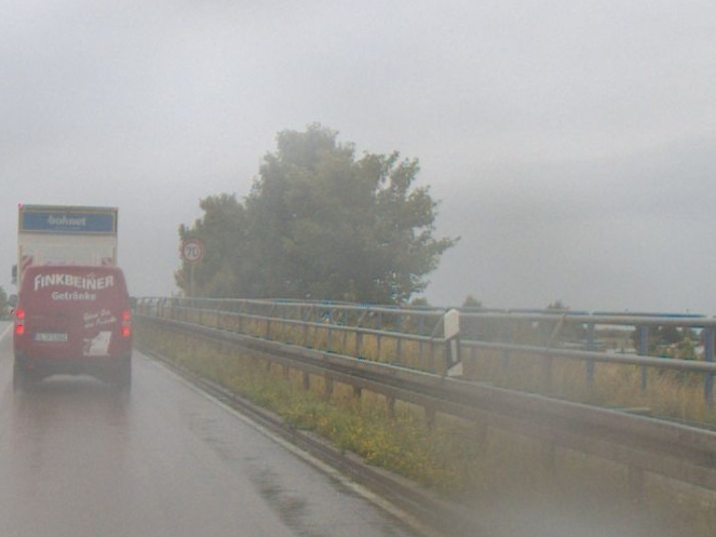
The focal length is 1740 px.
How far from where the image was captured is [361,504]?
1534cm

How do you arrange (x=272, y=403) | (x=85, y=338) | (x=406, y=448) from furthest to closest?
(x=85, y=338), (x=272, y=403), (x=406, y=448)

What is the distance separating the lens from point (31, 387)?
25.6 metres

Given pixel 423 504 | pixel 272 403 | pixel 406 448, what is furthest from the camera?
pixel 272 403

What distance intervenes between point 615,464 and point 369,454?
10.7 feet

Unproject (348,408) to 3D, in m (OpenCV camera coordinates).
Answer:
(-0.13, 1.62, 21.20)

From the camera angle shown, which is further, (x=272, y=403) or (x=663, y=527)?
(x=272, y=403)

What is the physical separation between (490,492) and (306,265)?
51.4 metres

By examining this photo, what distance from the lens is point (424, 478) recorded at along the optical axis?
1394 cm

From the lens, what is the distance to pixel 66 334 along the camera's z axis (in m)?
25.7

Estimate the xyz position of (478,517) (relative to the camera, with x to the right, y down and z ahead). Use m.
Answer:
(0.81, 1.60, 11.95)

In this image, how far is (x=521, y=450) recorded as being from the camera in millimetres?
15173

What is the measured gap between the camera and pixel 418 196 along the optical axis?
183 feet

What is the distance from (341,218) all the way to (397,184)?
2560 millimetres

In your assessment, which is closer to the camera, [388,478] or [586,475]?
[586,475]

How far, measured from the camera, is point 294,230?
206 feet

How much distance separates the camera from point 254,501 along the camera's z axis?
13.2m

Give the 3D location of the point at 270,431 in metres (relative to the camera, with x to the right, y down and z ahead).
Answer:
(-1.00, 1.78, 19.99)

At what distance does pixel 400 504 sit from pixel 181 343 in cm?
2710

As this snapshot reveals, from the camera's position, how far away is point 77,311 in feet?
84.5

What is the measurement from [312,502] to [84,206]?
3095 cm

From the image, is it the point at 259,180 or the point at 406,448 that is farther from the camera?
the point at 259,180

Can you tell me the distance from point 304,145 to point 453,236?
11.2 m
